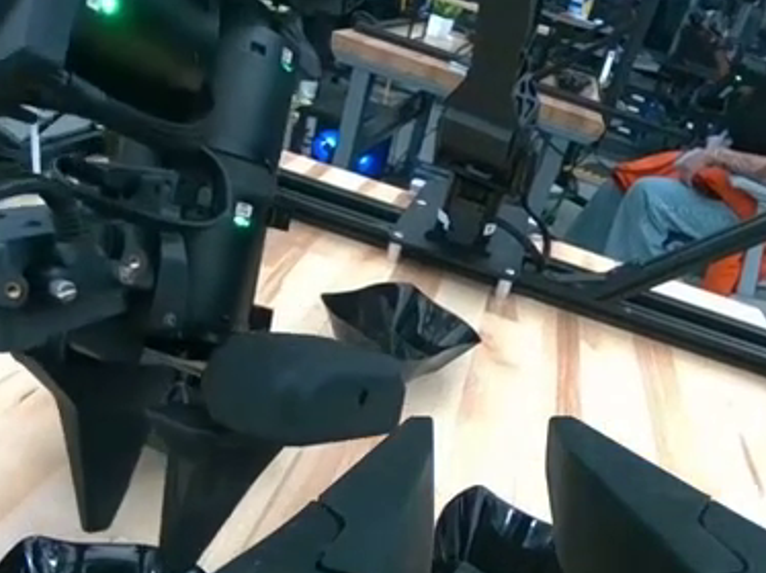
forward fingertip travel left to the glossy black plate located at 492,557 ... 165 mm
